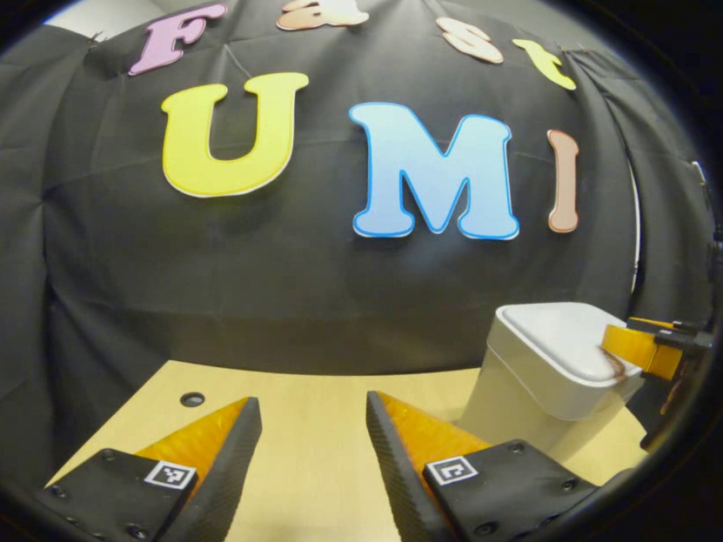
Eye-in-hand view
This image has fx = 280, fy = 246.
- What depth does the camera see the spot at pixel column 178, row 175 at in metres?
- ~0.413 m
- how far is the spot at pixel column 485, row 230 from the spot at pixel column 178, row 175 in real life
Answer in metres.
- ~0.599 m
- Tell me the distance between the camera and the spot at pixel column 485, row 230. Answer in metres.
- ~0.502 m
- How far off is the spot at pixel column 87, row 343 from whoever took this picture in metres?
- ~0.459 m
